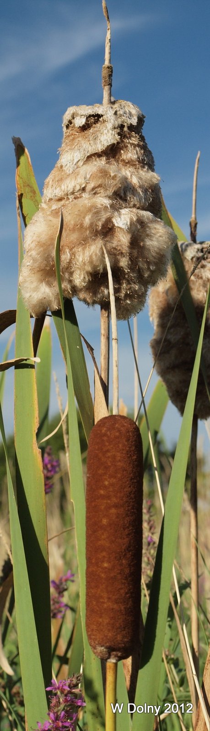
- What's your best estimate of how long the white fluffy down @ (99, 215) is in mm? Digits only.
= 129
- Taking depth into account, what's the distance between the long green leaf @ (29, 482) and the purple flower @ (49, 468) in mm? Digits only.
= 259
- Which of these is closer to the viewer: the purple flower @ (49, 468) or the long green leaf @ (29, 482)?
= long green leaf
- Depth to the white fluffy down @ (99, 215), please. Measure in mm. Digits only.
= 482
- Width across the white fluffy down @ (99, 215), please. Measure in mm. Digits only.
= 86
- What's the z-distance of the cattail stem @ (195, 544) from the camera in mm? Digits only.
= 666
